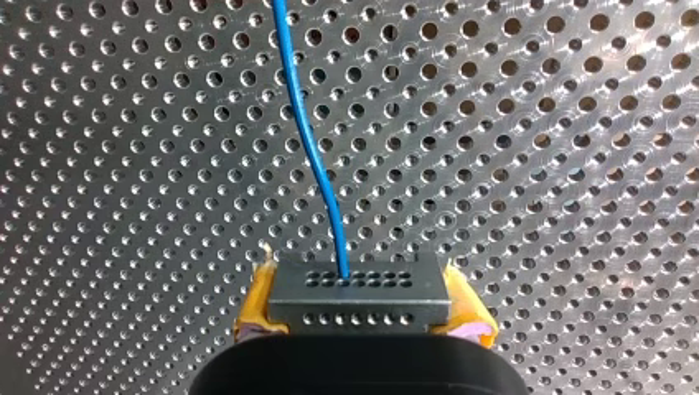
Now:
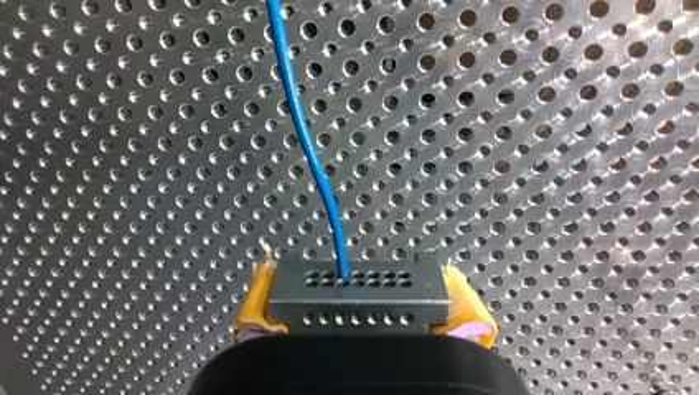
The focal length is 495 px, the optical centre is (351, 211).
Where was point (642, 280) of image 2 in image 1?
[637, 290]
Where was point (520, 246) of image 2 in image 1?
[517, 253]
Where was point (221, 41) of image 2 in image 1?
[226, 46]
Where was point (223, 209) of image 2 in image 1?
[223, 212]
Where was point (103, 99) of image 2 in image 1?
[106, 100]
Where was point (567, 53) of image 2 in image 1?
[568, 65]
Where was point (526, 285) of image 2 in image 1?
[523, 293]
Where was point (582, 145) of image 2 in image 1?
[580, 155]
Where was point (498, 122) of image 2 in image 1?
[498, 131]
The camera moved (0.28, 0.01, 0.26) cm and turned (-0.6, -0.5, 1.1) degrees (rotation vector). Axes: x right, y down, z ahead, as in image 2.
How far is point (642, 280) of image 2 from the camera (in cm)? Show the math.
Same point in image 1: (637, 290)
Lens distortion: small
Without the rotation = (637, 290) rotated by (0.6, 0.5, -1.1) degrees = (644, 280)
Shift in x = 644 - 642 = 2 px, too small to triangulate
Estimated depth ~ 30.4 cm
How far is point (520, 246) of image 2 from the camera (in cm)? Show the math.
Same point in image 1: (517, 253)
Lens distortion: small
Without the rotation = (517, 253) rotated by (0.6, 0.5, -1.1) degrees = (522, 245)
Shift in x = 522 - 520 = 2 px, too small to triangulate
Estimated depth ~ 30.5 cm
